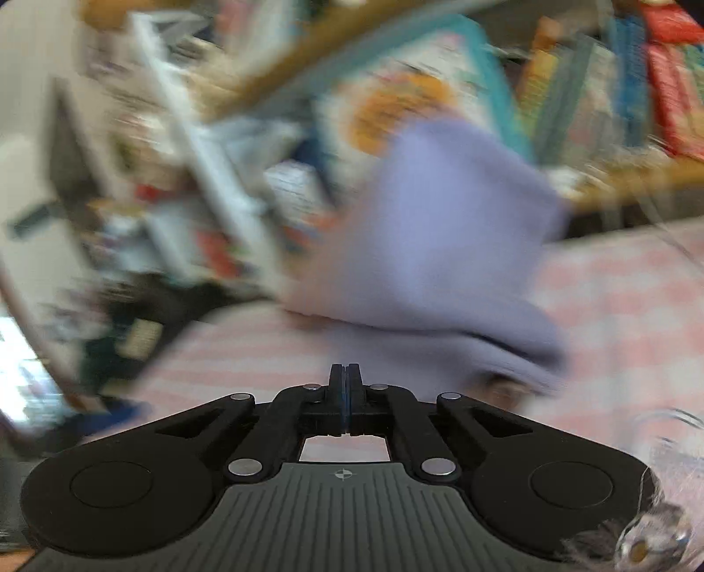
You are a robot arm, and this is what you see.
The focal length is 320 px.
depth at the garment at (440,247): 0.231 m
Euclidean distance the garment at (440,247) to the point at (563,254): 0.146 m
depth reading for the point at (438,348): 0.201 m
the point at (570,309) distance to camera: 0.209 m
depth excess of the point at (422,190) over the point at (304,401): 0.164 m
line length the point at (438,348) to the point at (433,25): 0.347 m
